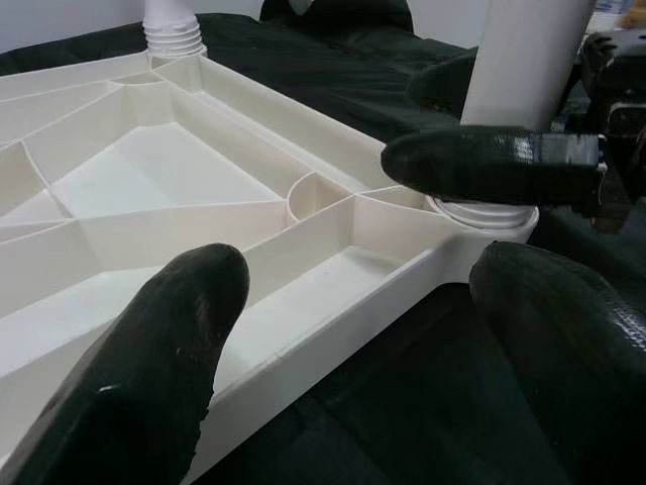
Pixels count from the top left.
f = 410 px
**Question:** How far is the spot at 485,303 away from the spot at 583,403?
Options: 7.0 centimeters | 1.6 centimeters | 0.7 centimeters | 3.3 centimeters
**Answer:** 3.3 centimeters

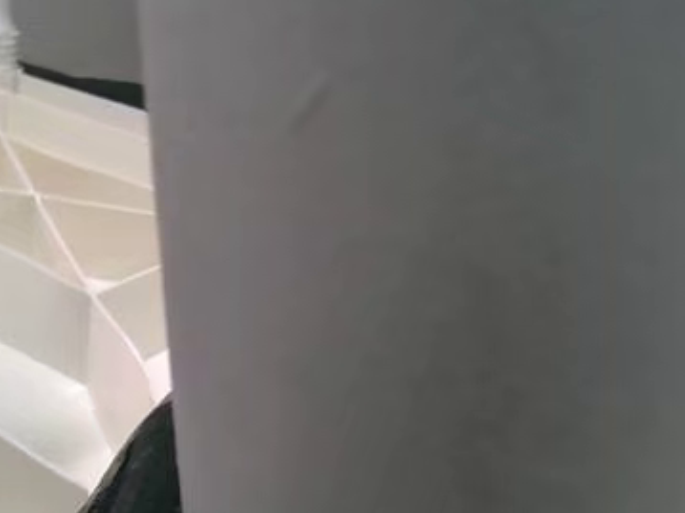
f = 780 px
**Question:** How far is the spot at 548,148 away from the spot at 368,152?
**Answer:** 1.1 centimeters

